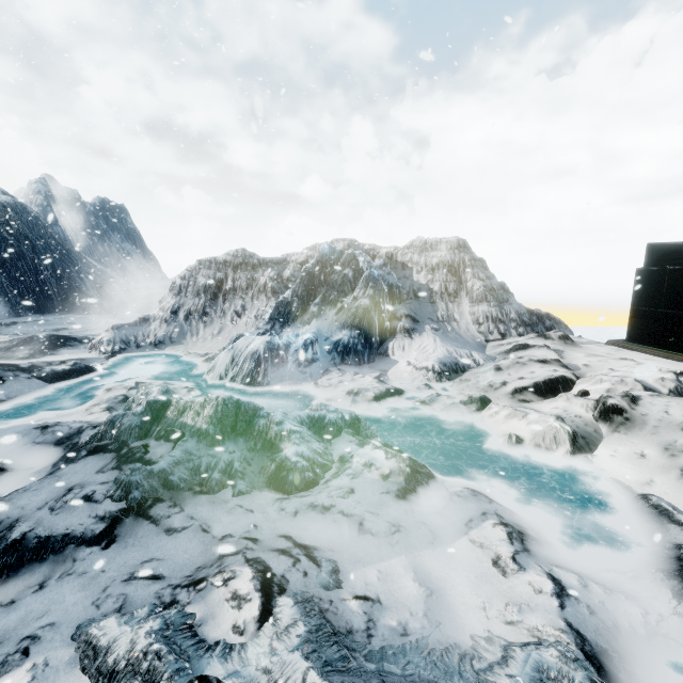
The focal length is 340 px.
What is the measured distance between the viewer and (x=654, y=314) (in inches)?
473

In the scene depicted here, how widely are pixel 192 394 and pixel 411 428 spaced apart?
6475 mm

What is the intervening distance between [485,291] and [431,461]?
1143 centimetres

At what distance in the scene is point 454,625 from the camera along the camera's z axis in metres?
3.37

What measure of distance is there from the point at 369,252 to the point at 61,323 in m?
23.0

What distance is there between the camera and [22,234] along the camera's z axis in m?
30.9

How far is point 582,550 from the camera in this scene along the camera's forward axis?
178 inches

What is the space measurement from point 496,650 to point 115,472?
541 cm

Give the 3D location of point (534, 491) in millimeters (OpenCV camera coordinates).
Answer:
(3356, 2612, 5949)

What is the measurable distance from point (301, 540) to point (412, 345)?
10.4m

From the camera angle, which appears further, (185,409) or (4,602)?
(185,409)

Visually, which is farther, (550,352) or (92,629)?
(550,352)

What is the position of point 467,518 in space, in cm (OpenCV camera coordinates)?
(179, 250, 484)

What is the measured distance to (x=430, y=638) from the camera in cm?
321

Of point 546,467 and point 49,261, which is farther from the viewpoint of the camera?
point 49,261

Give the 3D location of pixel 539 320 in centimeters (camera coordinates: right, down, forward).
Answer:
(948, -100, 1636)

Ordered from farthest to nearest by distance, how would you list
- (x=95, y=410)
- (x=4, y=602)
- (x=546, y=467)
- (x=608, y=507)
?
(x=95, y=410), (x=546, y=467), (x=608, y=507), (x=4, y=602)

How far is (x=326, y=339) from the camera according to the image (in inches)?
546

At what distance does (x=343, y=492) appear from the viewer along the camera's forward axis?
17.2 ft

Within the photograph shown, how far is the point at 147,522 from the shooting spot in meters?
4.53

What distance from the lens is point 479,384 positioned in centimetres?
1025

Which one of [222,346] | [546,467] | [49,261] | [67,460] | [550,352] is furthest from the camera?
[49,261]

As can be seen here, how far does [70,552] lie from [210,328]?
1480 cm
